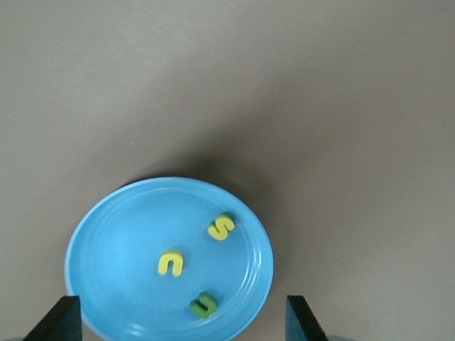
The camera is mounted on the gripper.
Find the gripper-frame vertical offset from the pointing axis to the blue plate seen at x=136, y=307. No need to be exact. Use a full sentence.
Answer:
Aligning the fingers with the blue plate, as seen in the wrist camera, takes a vertical move of 94 mm down.
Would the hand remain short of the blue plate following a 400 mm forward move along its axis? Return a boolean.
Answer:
False
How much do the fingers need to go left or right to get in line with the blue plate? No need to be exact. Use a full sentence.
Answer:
Laterally, the blue plate lies away from the gripper tips by 62 mm left.
